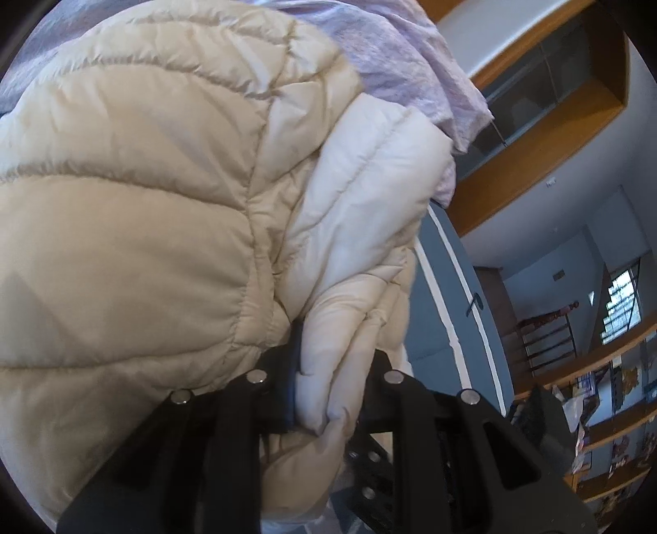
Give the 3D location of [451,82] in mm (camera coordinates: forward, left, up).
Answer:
(300, -208, 312)

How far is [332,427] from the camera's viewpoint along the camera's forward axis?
0.069 metres

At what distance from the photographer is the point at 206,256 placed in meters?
0.088

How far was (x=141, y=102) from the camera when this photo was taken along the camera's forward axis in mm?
65

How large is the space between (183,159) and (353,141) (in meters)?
0.075

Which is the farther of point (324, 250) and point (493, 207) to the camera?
point (493, 207)

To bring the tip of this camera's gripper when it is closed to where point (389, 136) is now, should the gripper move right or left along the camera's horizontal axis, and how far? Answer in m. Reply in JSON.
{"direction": "right", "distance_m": 0.028}

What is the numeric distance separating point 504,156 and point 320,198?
1594mm

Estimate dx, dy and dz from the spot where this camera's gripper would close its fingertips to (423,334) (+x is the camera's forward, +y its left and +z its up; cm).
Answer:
(15.0, -11.5, -4.5)

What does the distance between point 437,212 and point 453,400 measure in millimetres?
531

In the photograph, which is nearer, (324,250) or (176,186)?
(176,186)

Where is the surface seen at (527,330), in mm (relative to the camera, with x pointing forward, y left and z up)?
(2970, -3171, -984)

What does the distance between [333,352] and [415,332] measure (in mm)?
216

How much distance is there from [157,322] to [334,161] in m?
0.099

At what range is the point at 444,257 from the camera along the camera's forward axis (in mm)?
425

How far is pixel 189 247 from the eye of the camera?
0.082 m

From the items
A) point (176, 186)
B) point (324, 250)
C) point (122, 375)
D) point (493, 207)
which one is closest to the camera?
point (122, 375)

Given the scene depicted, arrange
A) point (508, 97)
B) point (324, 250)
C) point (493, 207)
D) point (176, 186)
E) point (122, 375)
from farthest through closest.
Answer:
point (493, 207)
point (508, 97)
point (324, 250)
point (176, 186)
point (122, 375)

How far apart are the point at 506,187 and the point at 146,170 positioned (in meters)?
1.599

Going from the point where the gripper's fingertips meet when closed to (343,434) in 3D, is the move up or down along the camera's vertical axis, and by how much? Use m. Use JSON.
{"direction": "down", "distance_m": 0.019}

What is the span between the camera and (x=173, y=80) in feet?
0.236

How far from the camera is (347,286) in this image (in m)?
0.106

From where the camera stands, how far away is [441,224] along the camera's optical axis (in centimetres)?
50.2

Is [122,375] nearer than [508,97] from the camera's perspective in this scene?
Yes

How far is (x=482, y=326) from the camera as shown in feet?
1.319

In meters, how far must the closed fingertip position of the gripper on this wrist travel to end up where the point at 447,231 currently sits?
0.474

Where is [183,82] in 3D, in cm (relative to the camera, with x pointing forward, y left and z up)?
(7.5, 6.3, 8.2)
